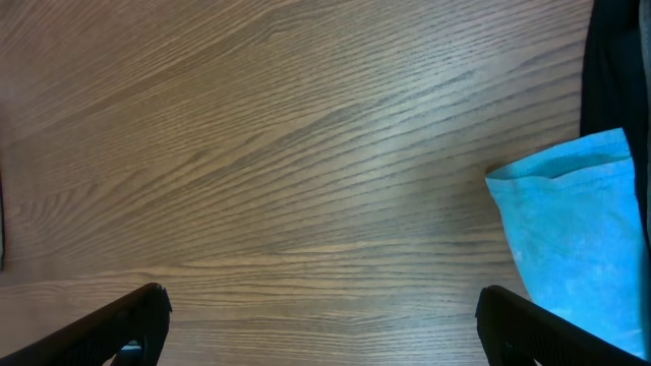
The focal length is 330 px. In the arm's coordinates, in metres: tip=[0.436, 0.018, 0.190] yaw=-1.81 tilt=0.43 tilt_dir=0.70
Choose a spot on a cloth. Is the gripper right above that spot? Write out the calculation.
Cloth: at (564, 191)
Where the gripper would land: (405, 184)
Offset right in the image ≈ 0.109 m
Offset up in the image ≈ 0.005 m, ignoring height (the point only appears below the landing spot because of the viewpoint)
Image right, in the arm's axes = (cos(yaw), sin(yaw)) = (cos(-1.81), sin(-1.81)) = (-0.237, -0.972)
Image up, in the arm's axes = (-sin(yaw), cos(yaw)) = (0.972, -0.237)
Move = offset right * image right + offset up * image up = 0.109 * (-0.237, -0.972) + 0.005 * (0.972, -0.237) = (-0.021, -0.107) m
New position = tip + move = (0.436, 0.018) + (-0.021, -0.107) = (0.415, -0.089) m
Distance to move = sqrt((-0.021)^2 + (-0.107)^2) = 0.109 m
Lined up (within 0.02 m)? 0.109 >= 0.02, so no
